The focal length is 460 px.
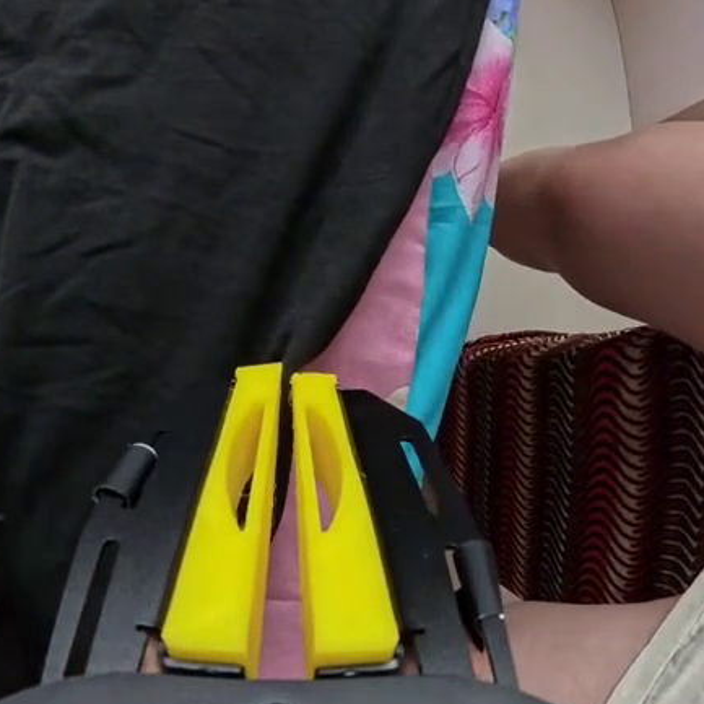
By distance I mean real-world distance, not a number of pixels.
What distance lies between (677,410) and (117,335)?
457 millimetres

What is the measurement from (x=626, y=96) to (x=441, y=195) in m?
1.264

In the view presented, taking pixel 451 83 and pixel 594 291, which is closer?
pixel 451 83

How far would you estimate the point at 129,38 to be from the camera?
0.648 feet

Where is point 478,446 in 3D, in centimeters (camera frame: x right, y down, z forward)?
(20.4, 14.7, 70.5)

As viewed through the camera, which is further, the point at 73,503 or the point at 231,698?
the point at 73,503

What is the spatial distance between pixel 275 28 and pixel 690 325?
0.345 meters

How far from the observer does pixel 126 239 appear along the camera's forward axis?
0.631 feet

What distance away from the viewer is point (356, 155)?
0.753 feet

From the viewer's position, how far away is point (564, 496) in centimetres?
50.4

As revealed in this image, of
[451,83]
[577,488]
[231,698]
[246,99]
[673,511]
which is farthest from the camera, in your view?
[577,488]

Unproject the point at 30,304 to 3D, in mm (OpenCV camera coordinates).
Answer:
(-146, -23, 175)

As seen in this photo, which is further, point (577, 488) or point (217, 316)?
point (577, 488)

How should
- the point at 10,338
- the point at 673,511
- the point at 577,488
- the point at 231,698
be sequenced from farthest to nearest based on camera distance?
the point at 577,488 → the point at 673,511 → the point at 10,338 → the point at 231,698

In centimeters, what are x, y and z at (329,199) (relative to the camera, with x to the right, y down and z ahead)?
(-1.0, -7.7, 22.4)

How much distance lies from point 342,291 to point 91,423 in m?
0.133

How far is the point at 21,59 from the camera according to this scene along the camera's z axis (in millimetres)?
182

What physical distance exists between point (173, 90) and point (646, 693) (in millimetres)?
461

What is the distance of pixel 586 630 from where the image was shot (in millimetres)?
302

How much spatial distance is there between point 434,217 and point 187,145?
14.0cm

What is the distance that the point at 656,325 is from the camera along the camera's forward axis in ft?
1.115

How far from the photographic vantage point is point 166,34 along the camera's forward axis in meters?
0.203

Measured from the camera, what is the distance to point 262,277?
0.211m
